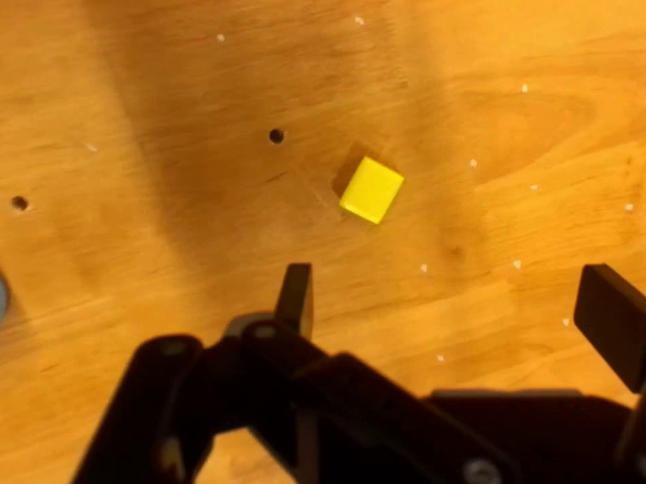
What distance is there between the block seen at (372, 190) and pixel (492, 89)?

The distance from the block seen at (372, 190) to pixel (492, 89) is 10.3 cm.

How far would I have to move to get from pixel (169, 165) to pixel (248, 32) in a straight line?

Straight-line distance, pixel (169, 165) to pixel (248, 32): 9.1 cm.

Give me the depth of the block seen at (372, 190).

Seen from the camera, the block seen at (372, 190) lies at a depth of 30.2 cm.

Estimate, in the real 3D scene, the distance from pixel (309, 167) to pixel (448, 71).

The 3D distance between pixel (309, 167) and pixel (448, 71) comes to 10.6 cm.

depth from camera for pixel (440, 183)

The camera is separated from pixel (440, 183) by 32.5 cm.

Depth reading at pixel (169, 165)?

The estimated depth of pixel (169, 165) from the camera is 30.6 cm.

